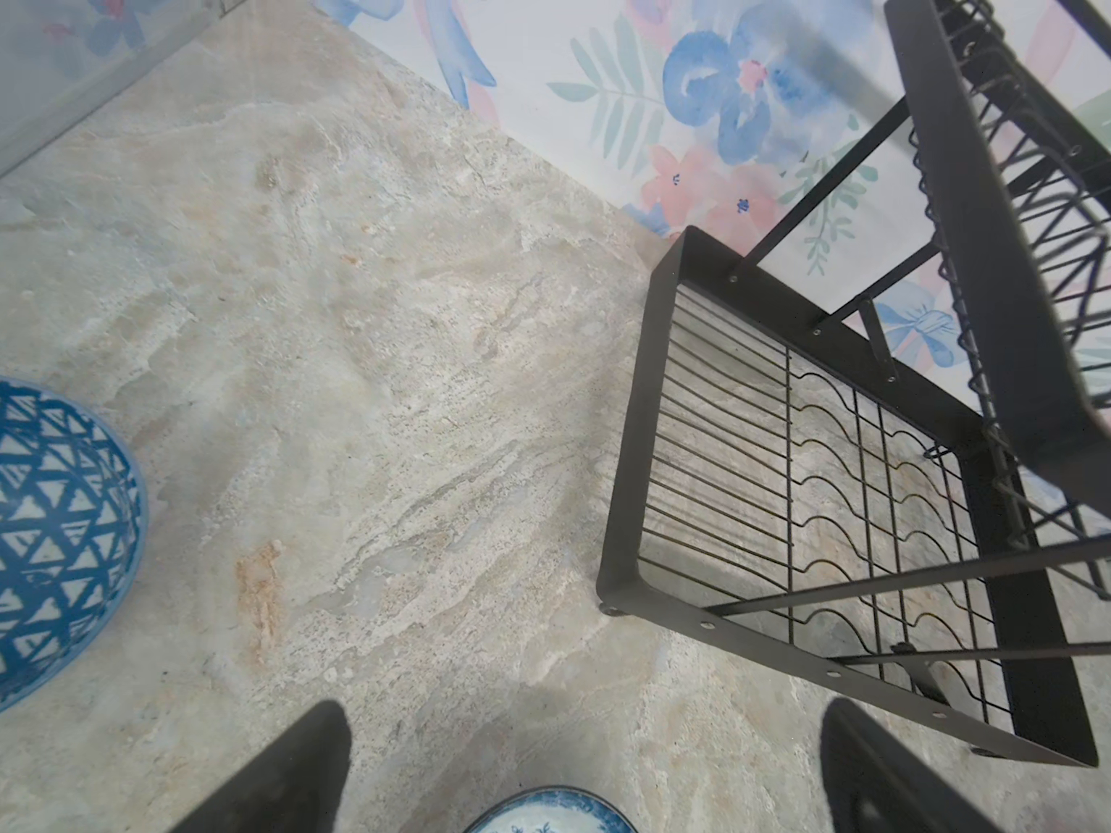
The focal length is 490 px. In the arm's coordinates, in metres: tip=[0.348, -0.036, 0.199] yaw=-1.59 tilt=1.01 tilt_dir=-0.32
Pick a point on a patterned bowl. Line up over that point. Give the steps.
Patterned bowl: at (24, 511)
Going straight down, the gripper lands at: (419, 721)
Error right in the picture ≈ -0.171 m
Error up in the picture ≈ 0.074 m
Picture right, in the arm's axes = (cos(yaw), sin(yaw)) = (cos(-1.59), sin(-1.59)) = (-0.019, -1.000)
Picture up, in the arm's axes = (-sin(yaw), cos(yaw)) = (1.000, -0.019)
Move = error right * picture right + error up * picture up = -0.171 * (-0.019, -1.000) + 0.074 * (1.000, -0.019) = (0.077, 0.170) m
Target = tip + move = (0.348, -0.036) + (0.077, 0.170) = (0.425, 0.134) m
Distance to move = sqrt(0.077^2 + 0.170^2) = 0.187 m
Already lined up (within 0.02 m)? 0.187 >= 0.02, so no
